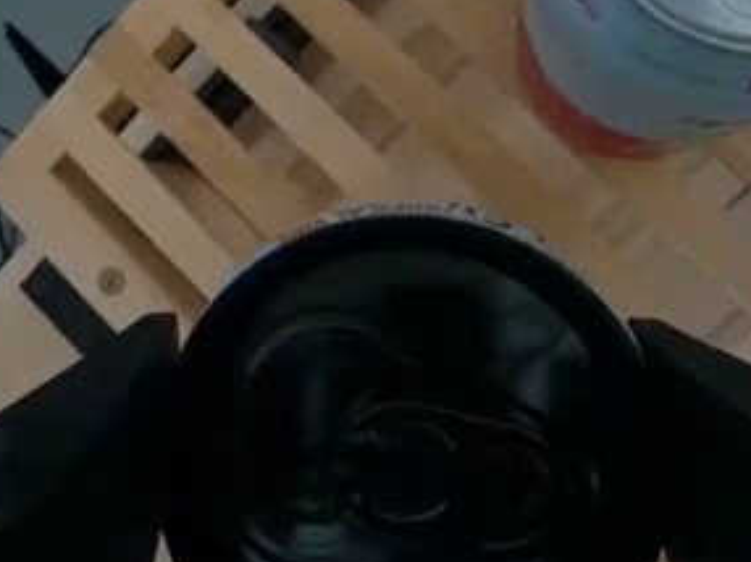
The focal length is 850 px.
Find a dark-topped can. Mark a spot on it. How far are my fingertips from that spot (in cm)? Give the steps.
Where the fingertips would meet: at (422, 366), depth ≈ 11.0 cm
Dark-topped can: at (403, 447), depth ≈ 9.0 cm
Ahead = object depth − fingertip depth = 9.0 − 11.0 = -2.0 cm
Right of the fingertips ≈ -0.4 cm
Down from the fingertips ≈ 0.5 cm
Straight-line distance = √(ahead² + right² + down²) = √((-2.0)² + (-0.4)² + 0.5²) = 2.1 cm
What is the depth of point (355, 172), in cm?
25.0
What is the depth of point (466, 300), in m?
0.089
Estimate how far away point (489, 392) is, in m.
0.089
